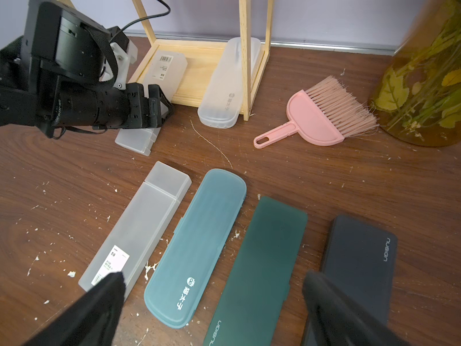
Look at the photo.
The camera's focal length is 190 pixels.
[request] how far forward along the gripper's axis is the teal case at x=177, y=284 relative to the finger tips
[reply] 4.6 inches
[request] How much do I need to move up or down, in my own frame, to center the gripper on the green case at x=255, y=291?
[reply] 5.8 inches down
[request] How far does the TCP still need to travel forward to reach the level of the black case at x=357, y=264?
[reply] 4.1 inches
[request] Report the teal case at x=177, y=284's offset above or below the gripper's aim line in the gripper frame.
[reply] 6.4 inches down
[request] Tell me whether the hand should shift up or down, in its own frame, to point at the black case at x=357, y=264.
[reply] Down
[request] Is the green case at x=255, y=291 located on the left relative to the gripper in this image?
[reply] Nope
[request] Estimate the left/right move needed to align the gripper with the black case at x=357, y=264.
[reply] 7.2 inches right
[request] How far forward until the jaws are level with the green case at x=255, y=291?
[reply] 3.8 inches
